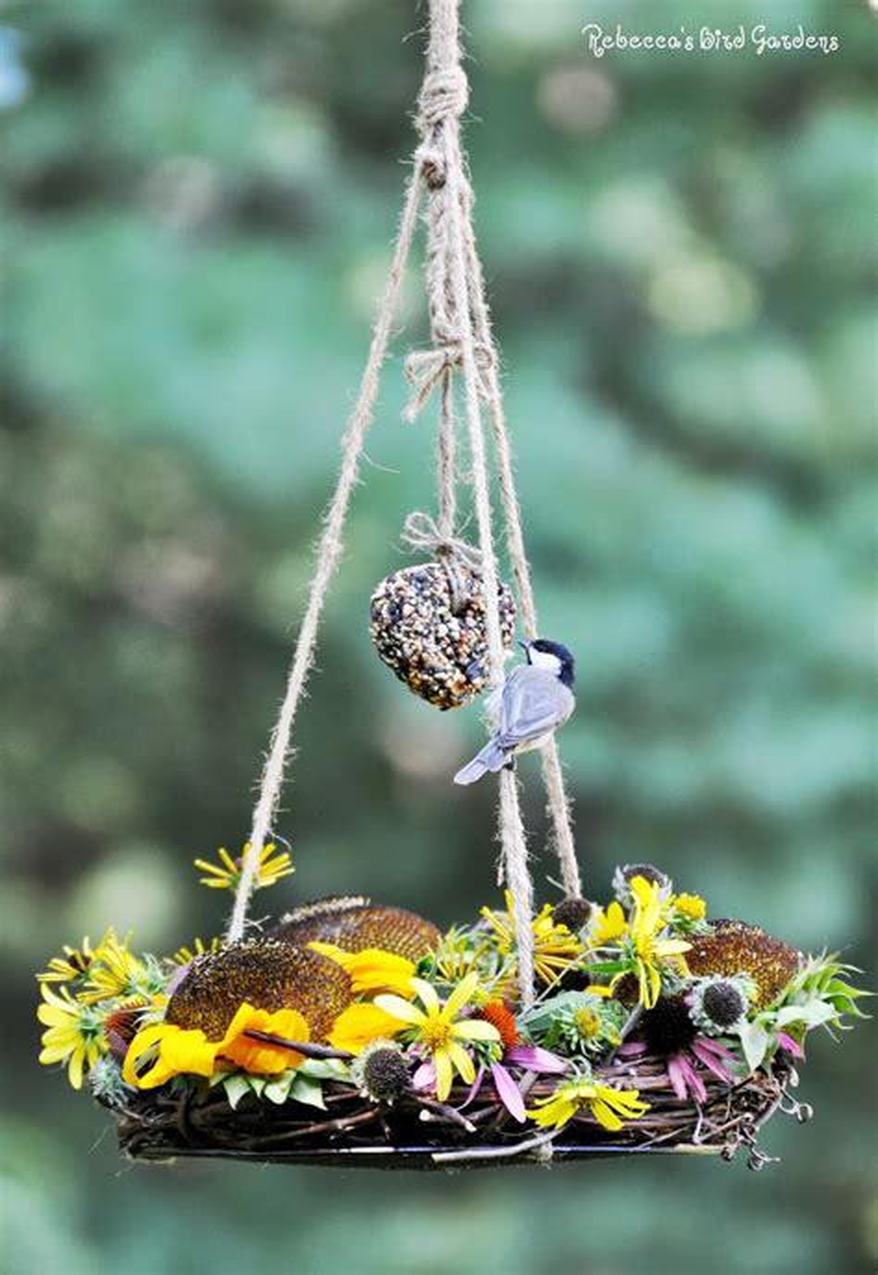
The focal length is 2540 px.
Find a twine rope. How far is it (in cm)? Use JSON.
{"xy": [321, 569], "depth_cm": 183.8}
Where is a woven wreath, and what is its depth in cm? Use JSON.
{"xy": [445, 1031], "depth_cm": 156.9}
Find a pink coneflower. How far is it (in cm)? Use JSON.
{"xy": [501, 1075], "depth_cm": 157.5}
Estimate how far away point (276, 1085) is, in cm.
157.2
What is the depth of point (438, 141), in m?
1.863
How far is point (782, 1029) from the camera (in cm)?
168.3
